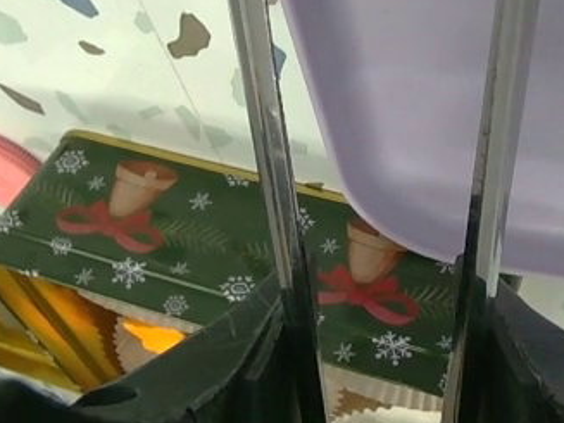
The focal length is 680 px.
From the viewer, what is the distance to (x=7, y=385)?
3.7 centimetres

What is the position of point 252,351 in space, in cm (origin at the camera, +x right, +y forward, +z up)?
(-0.4, 9.2, -1.8)

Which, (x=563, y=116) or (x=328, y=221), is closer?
(x=563, y=116)

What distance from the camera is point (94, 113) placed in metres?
0.236

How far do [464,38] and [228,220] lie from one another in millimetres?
100

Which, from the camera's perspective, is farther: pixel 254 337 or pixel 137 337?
pixel 137 337

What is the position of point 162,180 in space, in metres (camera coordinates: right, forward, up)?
(-0.038, 0.231, 0.010)

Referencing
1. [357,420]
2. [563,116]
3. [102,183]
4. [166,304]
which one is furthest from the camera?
[357,420]

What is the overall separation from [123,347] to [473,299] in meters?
0.246

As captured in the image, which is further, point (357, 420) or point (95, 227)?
point (357, 420)

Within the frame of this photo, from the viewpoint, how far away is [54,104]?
242 millimetres

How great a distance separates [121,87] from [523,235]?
0.428 ft

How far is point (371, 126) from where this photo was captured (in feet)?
0.586

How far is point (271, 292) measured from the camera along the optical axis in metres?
0.121

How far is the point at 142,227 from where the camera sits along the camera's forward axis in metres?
0.221

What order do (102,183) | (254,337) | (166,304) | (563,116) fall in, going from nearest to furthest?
(254,337) → (563,116) → (166,304) → (102,183)

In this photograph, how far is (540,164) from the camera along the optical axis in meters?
0.167

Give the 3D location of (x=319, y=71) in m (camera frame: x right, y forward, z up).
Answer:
(0.009, 0.162, 0.033)

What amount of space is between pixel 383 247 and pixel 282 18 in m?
0.075

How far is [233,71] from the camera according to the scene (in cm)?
19.2

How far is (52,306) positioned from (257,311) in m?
0.183

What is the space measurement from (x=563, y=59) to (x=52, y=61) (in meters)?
0.156

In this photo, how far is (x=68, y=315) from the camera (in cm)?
28.4
